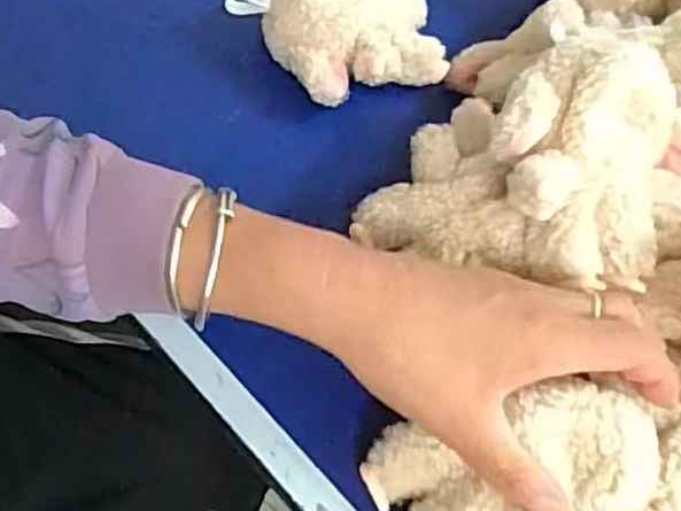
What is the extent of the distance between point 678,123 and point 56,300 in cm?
32.2

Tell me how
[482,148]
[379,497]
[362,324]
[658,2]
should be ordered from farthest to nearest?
[658,2] → [482,148] → [379,497] → [362,324]

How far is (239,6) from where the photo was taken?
18.19 inches

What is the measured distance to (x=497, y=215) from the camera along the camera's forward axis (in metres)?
0.390

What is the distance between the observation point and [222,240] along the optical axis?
321 millimetres

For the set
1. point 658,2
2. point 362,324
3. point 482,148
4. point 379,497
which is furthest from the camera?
point 658,2

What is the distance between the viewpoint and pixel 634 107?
0.397 meters

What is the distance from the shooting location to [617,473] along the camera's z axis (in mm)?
336

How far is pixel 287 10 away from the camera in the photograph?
0.444m

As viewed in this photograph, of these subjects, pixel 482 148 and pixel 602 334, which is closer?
pixel 602 334

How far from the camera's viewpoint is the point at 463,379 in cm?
30.4

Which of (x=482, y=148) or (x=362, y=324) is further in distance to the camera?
(x=482, y=148)

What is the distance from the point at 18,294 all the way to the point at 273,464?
6.00 inches

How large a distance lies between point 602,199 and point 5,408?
13.83 inches

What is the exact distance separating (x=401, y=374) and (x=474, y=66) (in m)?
0.248

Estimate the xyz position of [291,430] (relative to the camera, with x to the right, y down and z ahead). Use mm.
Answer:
(-26, 88, 365)

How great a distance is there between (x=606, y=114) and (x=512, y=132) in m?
0.049

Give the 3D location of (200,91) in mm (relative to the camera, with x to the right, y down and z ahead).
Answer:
(-92, -107, 463)

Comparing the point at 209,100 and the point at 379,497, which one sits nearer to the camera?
the point at 379,497

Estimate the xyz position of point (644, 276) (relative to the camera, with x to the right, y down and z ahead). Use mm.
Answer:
(146, 11, 399)

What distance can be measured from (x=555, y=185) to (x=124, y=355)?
25.6cm

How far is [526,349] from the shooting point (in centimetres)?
31.0

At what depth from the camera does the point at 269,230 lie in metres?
0.331
